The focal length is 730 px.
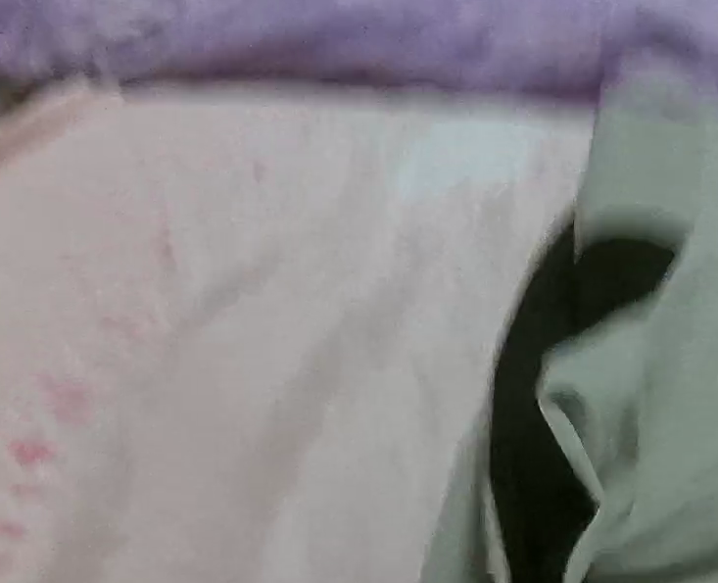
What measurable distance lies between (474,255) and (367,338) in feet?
0.284

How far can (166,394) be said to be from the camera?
0.297 m

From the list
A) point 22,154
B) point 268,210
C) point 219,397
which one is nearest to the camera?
point 219,397

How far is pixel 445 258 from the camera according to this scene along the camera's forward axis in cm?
37.9

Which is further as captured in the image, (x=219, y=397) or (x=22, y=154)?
(x=22, y=154)

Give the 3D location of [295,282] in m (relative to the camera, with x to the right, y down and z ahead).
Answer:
(-0.031, -0.005, 0.362)

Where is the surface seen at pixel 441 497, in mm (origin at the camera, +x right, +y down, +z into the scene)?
(28, 71, 249)

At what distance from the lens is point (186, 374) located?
30.7 centimetres

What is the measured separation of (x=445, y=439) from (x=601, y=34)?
1.405 ft

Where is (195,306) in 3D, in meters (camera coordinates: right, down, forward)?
(-0.078, 0.005, 0.349)

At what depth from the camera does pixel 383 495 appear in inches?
9.89

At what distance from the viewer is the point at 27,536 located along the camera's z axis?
24.0cm

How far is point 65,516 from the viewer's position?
24.7cm

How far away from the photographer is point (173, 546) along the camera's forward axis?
236mm

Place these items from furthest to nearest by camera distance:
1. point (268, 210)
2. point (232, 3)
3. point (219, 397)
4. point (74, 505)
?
point (232, 3), point (268, 210), point (219, 397), point (74, 505)

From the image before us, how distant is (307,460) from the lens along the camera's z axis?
0.266 meters

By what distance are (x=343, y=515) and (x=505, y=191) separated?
25.5cm

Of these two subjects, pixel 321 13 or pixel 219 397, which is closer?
pixel 219 397

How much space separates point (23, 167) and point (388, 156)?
0.270 meters

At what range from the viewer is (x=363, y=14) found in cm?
58.1

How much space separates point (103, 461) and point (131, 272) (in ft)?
0.434

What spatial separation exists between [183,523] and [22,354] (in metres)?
0.139
